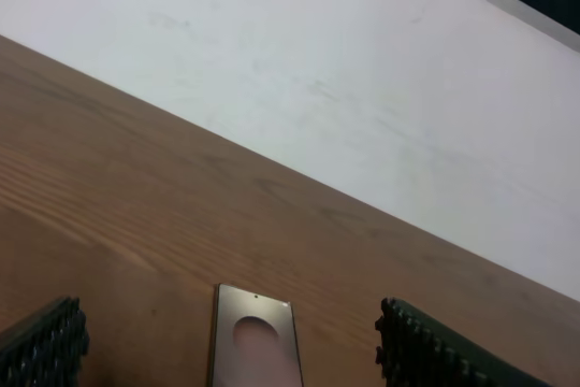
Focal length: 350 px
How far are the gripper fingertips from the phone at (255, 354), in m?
0.215
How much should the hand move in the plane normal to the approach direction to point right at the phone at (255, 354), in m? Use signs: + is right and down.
0.013, 0.172
